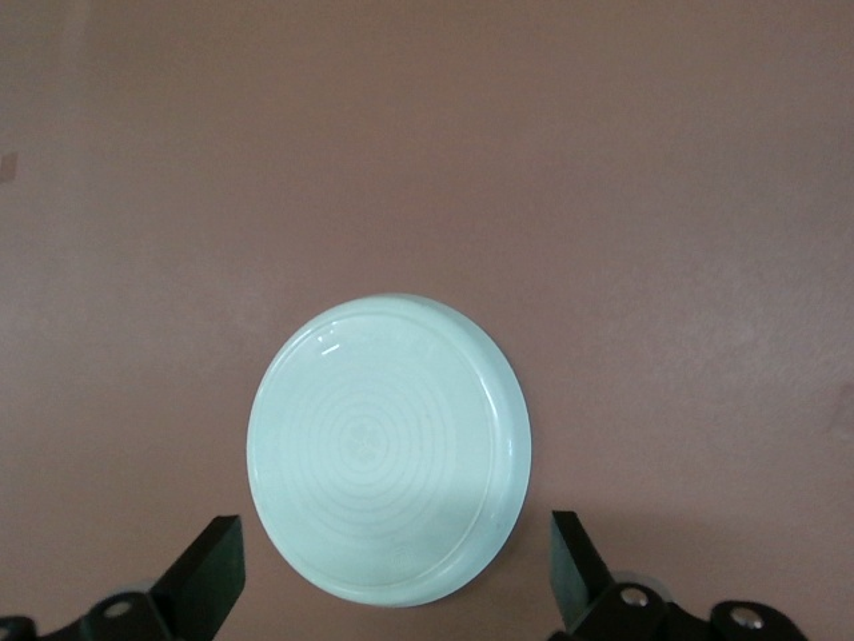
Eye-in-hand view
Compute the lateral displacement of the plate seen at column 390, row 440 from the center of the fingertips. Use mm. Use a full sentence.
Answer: Measured sideways from the fingers, the position of the plate seen at column 390, row 440 is 12 mm left.
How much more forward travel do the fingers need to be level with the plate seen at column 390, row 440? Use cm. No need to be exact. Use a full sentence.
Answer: The remaining forward travel before the fingers are even with the plate seen at column 390, row 440 is 11 cm.
